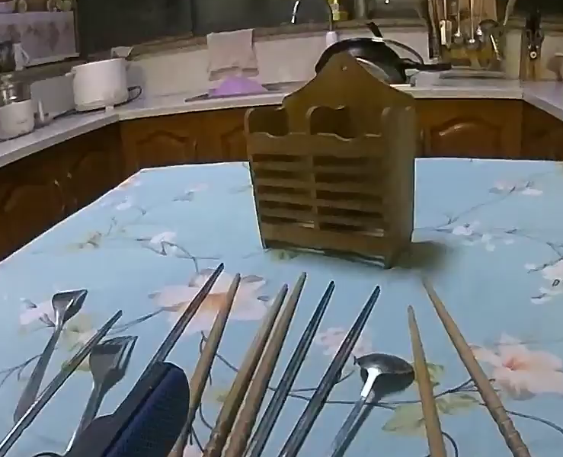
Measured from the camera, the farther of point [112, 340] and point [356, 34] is point [356, 34].
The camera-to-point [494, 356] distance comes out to 27 cm.
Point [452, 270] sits 38 cm from the camera.
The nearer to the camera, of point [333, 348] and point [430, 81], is point [333, 348].
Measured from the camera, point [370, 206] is 40 cm away.
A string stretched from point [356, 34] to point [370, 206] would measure 161 cm.
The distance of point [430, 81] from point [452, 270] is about 127 cm.
